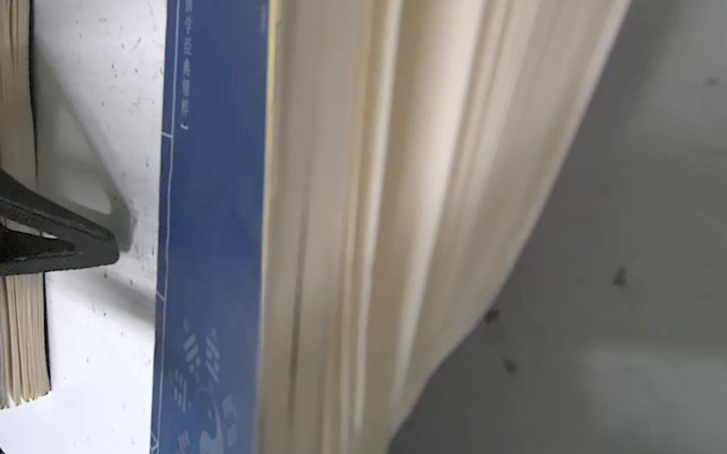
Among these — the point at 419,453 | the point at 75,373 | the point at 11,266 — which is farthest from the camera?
the point at 75,373

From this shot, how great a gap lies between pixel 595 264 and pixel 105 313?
0.179m

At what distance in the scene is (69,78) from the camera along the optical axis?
0.200 m

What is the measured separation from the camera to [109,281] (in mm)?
200

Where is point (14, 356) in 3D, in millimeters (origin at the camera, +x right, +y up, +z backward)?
(-159, -55, -226)

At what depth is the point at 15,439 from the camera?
0.935 ft

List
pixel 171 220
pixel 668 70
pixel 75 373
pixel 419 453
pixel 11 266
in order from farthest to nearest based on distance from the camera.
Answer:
pixel 75 373, pixel 11 266, pixel 171 220, pixel 419 453, pixel 668 70

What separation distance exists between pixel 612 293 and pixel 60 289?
0.221 meters

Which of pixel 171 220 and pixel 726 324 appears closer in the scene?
pixel 726 324

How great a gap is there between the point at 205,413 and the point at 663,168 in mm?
127

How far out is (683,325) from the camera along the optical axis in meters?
0.095

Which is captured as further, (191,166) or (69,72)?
(69,72)

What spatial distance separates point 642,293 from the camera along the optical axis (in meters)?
0.097

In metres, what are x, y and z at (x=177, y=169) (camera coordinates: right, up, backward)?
(-0.058, 0.017, -0.156)

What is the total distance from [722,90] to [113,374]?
0.210 m

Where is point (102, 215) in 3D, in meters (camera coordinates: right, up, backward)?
(-0.103, 0.004, -0.197)

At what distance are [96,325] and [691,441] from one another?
0.199 metres

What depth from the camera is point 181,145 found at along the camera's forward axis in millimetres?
154

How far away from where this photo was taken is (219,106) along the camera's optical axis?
0.139 m

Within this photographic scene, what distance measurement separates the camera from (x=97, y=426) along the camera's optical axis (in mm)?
220

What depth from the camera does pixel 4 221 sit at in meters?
0.201

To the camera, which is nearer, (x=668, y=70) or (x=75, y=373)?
(x=668, y=70)

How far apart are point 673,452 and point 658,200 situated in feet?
0.133
